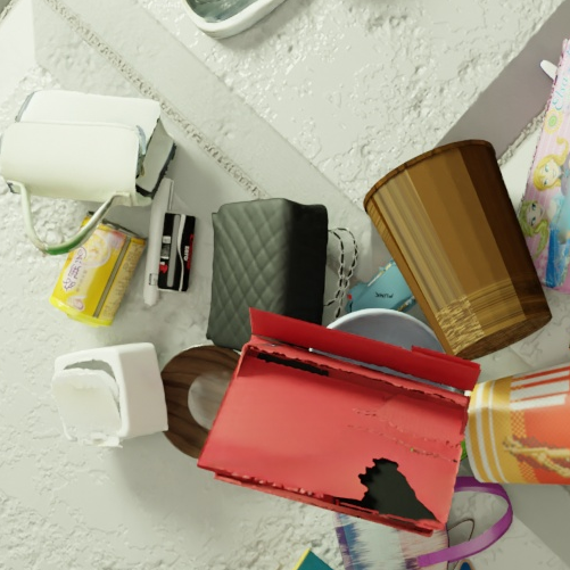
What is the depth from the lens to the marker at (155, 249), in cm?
108.3
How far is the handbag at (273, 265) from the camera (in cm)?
104.0
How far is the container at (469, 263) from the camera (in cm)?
95.4
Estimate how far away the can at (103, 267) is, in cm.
107.0
